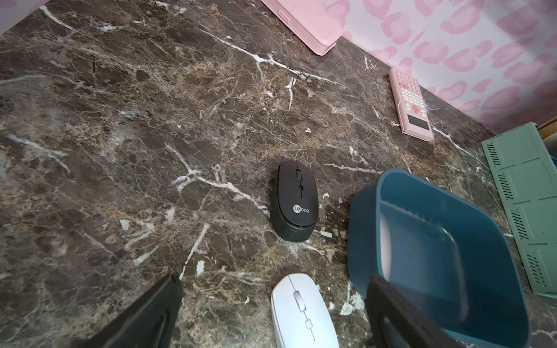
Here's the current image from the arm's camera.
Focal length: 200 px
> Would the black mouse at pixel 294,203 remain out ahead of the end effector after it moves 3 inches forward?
yes
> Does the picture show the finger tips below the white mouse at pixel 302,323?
no
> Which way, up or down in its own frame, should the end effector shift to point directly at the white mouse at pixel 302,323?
down
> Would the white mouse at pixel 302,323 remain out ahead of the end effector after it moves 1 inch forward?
yes
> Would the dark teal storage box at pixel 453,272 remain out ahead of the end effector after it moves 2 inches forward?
yes
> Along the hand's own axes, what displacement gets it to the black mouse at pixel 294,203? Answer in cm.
right by 2.6 centimetres / down by 4.3 centimetres / forward by 12.4 centimetres
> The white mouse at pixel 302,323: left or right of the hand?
right
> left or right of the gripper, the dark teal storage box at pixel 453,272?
right
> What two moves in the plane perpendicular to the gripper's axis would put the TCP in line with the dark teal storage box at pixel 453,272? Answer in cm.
right by 29.0 centimetres / down by 18.4 centimetres
